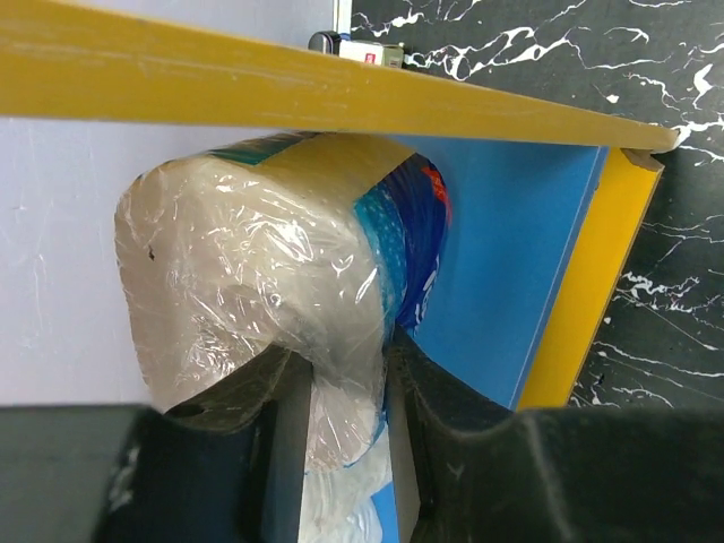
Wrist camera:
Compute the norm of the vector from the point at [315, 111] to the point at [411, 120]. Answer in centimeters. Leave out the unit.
2.6

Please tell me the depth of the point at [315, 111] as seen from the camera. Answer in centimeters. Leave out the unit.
7.6

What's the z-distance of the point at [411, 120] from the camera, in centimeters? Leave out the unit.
9.3

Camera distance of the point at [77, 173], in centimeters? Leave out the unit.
35.5

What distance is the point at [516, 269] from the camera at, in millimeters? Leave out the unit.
217

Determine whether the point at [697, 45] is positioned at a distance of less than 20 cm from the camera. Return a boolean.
false

